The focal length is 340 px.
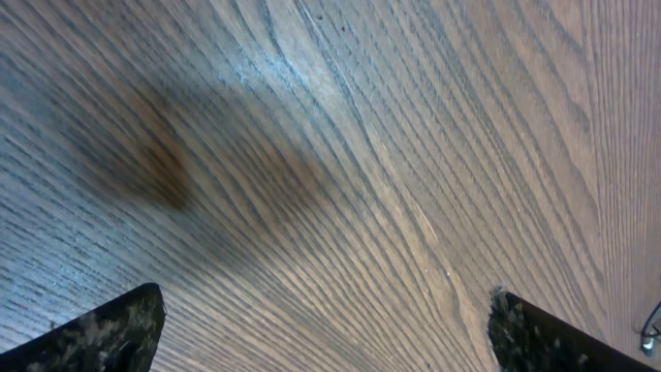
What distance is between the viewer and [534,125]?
0.180m

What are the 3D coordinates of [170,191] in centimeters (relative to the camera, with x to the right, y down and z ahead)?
(-5.5, 0.2, 11.5)

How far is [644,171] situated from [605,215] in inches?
1.76

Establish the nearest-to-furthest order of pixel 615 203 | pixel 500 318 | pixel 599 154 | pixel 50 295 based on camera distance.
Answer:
pixel 500 318
pixel 50 295
pixel 599 154
pixel 615 203

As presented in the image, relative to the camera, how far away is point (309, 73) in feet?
0.390

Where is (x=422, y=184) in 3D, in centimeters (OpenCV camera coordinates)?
(4.4, -0.1, 16.2)

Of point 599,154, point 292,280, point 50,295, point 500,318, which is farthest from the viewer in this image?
point 599,154

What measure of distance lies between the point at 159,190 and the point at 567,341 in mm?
119

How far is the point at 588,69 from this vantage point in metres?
0.181

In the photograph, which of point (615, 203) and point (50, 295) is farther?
point (615, 203)

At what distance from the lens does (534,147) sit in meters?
0.187

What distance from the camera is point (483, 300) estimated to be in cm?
22.8

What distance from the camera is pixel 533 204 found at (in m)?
0.208

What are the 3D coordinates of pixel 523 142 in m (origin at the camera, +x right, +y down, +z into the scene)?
(0.104, -0.024, 0.182)

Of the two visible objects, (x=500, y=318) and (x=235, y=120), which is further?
(x=235, y=120)

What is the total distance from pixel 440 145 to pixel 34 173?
151 mm

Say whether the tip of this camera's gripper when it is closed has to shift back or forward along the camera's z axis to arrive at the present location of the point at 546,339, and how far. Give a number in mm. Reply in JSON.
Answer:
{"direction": "back", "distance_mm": 23}

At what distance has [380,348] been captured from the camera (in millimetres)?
200

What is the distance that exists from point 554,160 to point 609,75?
5.6 centimetres

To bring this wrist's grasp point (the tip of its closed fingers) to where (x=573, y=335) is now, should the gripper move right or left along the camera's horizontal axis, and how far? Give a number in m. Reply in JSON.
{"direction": "right", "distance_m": 0.051}

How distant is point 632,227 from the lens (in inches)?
11.22

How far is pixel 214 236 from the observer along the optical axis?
12.8 cm

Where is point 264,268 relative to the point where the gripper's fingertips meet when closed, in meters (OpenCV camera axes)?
(-0.027, 0.001, 0.048)

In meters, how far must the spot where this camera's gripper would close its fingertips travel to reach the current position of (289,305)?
0.068

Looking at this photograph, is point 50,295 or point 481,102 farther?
point 481,102

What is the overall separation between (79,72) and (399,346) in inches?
8.13

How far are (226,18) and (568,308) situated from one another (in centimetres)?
34.8
